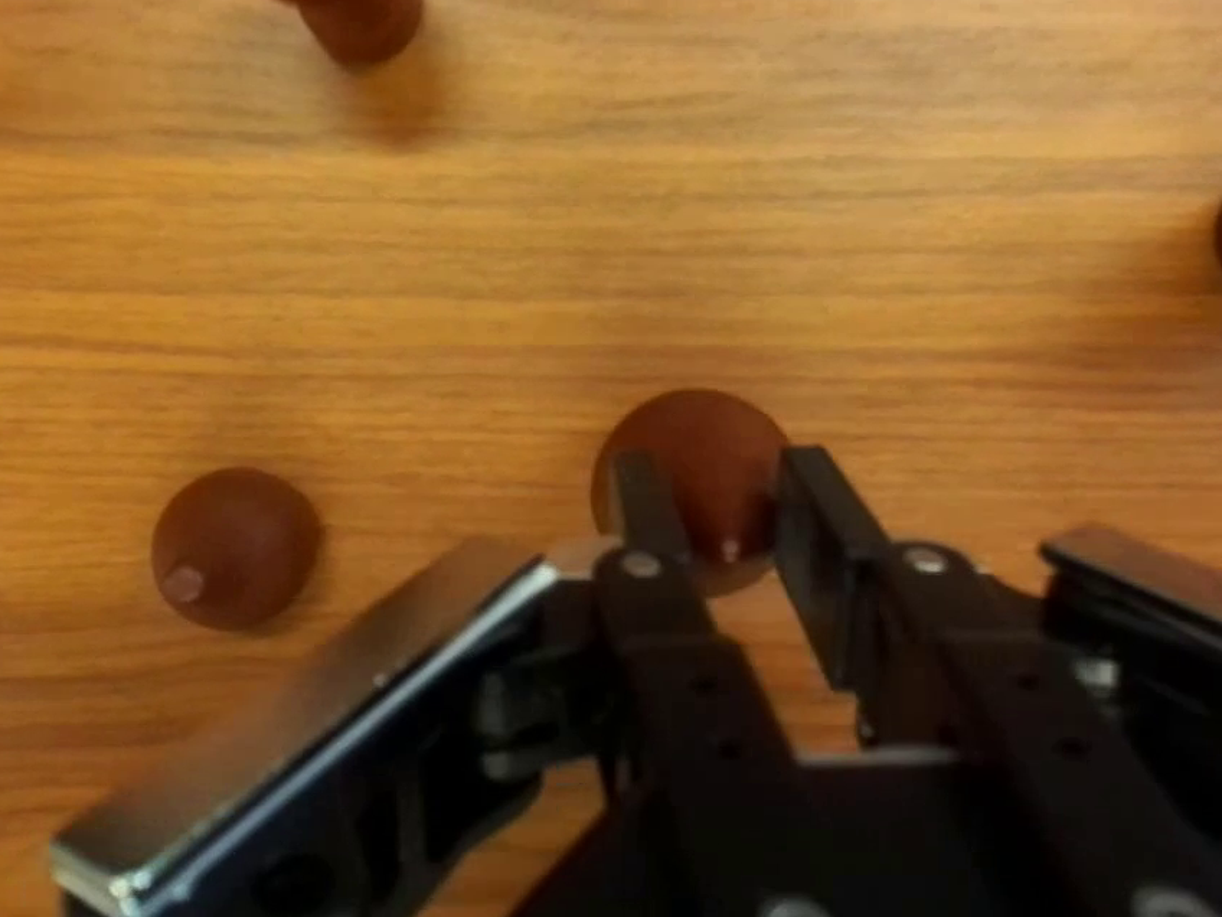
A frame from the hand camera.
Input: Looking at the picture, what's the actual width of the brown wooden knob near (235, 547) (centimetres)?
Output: 3.1
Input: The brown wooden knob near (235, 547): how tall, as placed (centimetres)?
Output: 4.1
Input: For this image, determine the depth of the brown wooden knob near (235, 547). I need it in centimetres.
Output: 20.6
